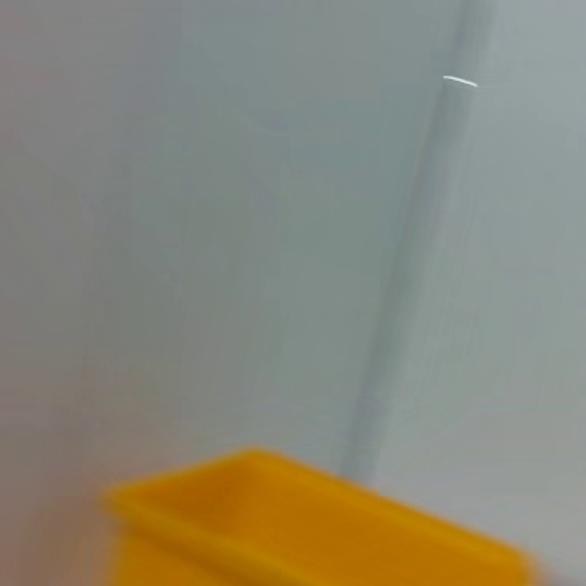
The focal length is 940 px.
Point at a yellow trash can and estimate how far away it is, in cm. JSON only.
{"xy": [312, 554], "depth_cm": 56.9}
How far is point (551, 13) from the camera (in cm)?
78.4
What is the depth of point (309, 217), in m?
0.639
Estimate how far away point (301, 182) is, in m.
0.621
